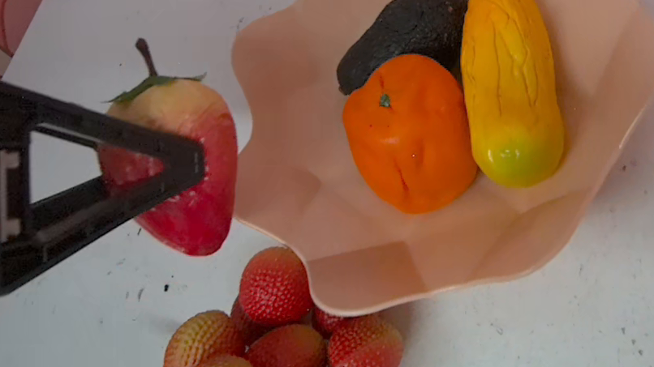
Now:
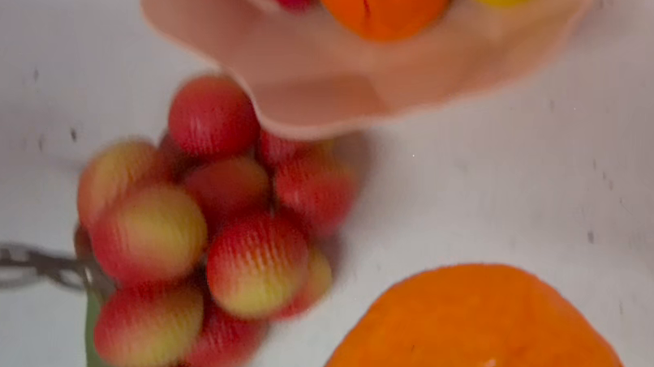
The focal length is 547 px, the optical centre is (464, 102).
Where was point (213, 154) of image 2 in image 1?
[276, 322]
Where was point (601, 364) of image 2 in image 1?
moved
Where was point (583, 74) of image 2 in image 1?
[608, 238]
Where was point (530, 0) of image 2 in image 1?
[550, 177]
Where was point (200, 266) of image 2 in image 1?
out of view
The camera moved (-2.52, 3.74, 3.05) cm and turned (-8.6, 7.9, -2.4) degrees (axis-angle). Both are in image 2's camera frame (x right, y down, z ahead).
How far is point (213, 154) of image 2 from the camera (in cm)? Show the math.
Match in image 1: (276, 322)
Lens distortion: small, but non-square pixels can throw off triangulation
Estimated depth: about 24.5 cm
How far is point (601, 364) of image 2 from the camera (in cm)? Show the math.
Match in image 1: it moved, so can't triangulate
Estimated depth: about 8.1 cm
